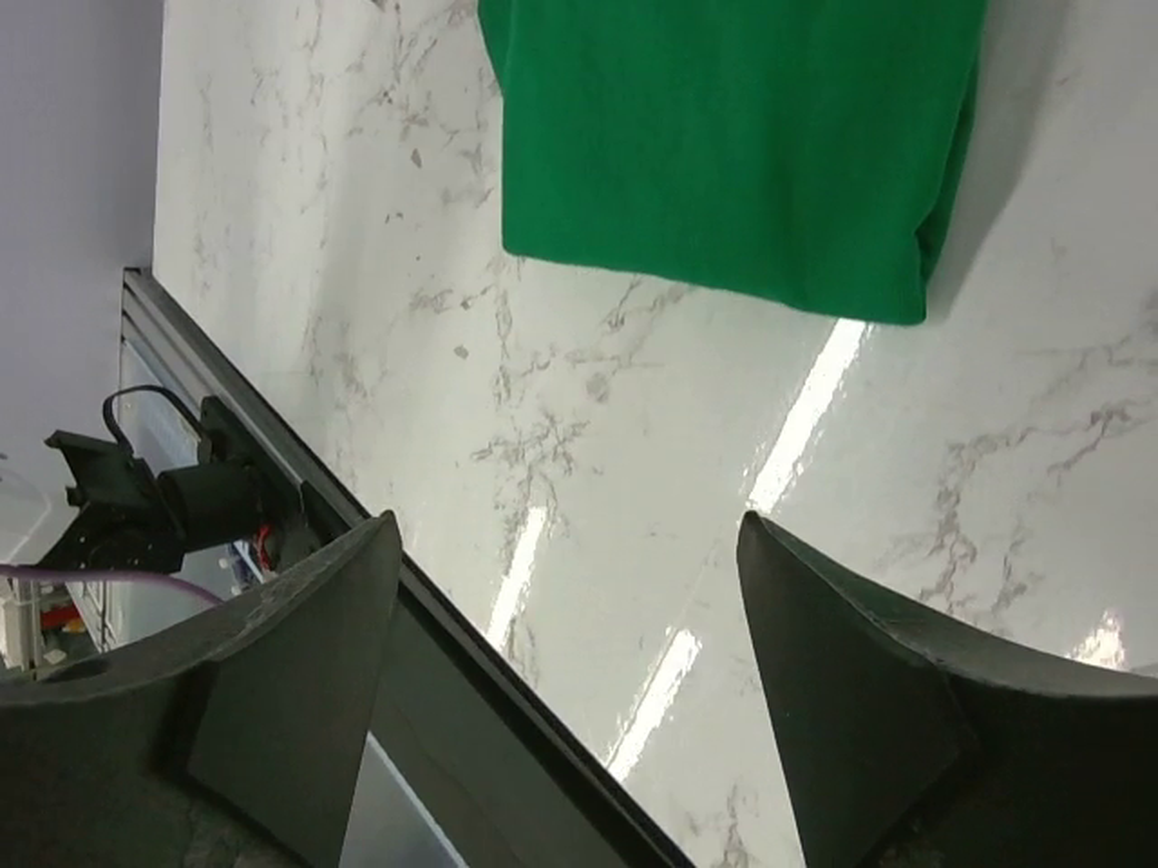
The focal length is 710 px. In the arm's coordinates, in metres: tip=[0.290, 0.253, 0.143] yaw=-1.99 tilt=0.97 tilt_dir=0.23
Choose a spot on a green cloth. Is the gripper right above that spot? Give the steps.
Green cloth: pixel (766, 149)
Where the gripper would land: (817, 450)
Offset right in the image ≈ -0.009 m
Offset up in the image ≈ 0.098 m
Image right, in the arm's axes = (cos(yaw), sin(yaw)) = (cos(-1.99), sin(-1.99)) = (-0.407, -0.913)
Image up, in the arm's axes = (-sin(yaw), cos(yaw)) = (0.913, -0.407)
Move = offset right × image right + offset up × image up = -0.009 × (-0.407, -0.913) + 0.098 × (0.913, -0.407) = (0.093, -0.032) m
New position = tip + move = (0.290, 0.253) + (0.093, -0.032) = (0.383, 0.221) m
Length of the move = √(0.093² + (-0.032)²) = 0.098 m
Lined up (within 0.02 m)? 0.098 ≥ 0.02, so no
